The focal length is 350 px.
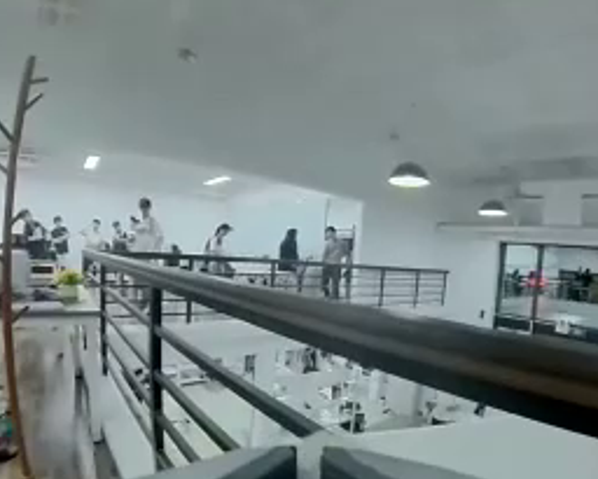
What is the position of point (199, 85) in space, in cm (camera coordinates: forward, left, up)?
(411.1, 120.1, 189.0)

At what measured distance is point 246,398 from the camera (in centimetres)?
72.8

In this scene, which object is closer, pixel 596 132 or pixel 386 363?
pixel 386 363

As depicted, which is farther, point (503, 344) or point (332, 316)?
point (332, 316)

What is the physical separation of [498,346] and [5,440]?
224.5 cm

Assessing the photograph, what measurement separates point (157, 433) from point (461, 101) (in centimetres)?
460.4

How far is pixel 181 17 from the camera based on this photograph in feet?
10.551

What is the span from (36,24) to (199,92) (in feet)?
6.599

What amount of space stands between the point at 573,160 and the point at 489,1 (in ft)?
10.475

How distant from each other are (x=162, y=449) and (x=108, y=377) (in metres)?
1.331

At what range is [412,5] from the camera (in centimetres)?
296.5

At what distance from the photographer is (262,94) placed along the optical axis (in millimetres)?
4302

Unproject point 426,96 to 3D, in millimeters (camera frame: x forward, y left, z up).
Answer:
(4144, -1561, 1796)

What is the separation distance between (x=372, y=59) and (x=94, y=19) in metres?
2.950

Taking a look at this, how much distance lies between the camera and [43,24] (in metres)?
3.006

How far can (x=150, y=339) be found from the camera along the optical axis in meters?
1.281

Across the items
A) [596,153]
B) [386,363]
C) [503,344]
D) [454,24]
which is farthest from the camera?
[596,153]

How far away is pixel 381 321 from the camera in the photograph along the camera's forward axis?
445mm

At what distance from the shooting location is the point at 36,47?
3.259m

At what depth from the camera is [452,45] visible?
330.5cm

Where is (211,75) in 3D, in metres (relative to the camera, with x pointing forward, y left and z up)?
(3.987, 1.029, 1.943)

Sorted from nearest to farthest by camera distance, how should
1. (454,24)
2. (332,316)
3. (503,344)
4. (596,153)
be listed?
(503,344)
(332,316)
(454,24)
(596,153)
